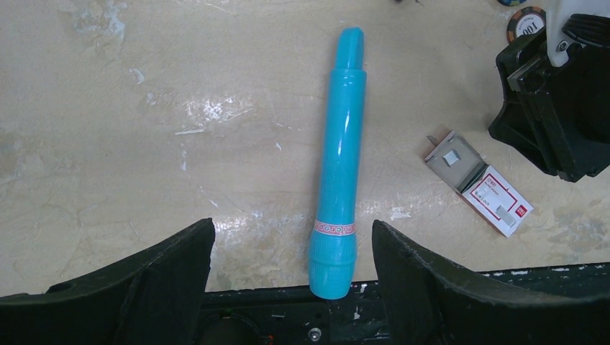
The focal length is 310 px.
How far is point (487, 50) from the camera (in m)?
0.284
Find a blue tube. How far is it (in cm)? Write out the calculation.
Pixel: (333, 235)
Endpoints: (330, 299), (345, 29)
Apparent size = √((345 - 330)² + (299 - 29)²) = 270 px
Real size ≈ 23.2 cm
Distance = focal length · real size / apparent size = 310 · 23.2 / 270 = 26.6 cm
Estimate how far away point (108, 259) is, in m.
0.298
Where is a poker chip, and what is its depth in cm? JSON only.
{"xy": [528, 21], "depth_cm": 27.8}
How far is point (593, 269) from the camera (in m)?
0.329
